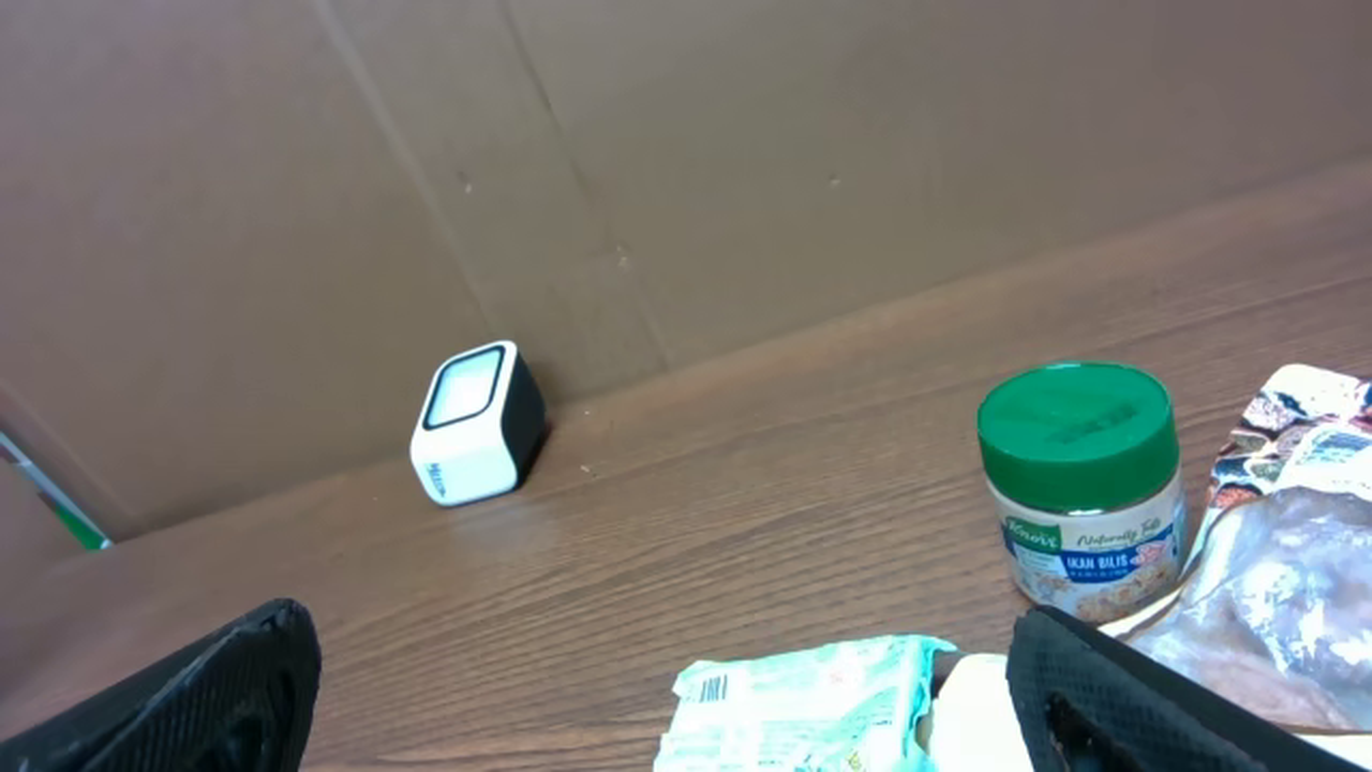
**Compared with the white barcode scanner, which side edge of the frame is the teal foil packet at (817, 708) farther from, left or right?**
left

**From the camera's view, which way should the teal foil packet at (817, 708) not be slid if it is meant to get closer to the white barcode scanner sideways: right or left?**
right

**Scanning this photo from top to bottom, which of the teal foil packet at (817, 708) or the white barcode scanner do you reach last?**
the teal foil packet

